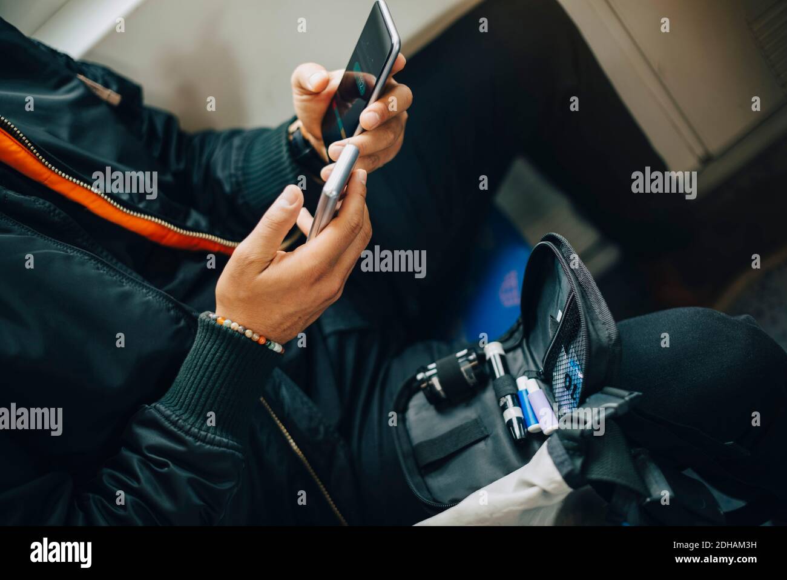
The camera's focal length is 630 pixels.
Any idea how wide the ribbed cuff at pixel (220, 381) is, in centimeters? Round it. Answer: 9 cm.
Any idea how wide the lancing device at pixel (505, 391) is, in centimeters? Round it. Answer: 2 cm.
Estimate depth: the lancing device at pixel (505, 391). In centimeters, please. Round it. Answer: 56 cm.
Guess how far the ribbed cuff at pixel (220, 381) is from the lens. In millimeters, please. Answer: 513 mm.
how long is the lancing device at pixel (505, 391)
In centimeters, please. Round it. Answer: 9 cm.
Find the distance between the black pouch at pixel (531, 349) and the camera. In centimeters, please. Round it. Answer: 60 cm.
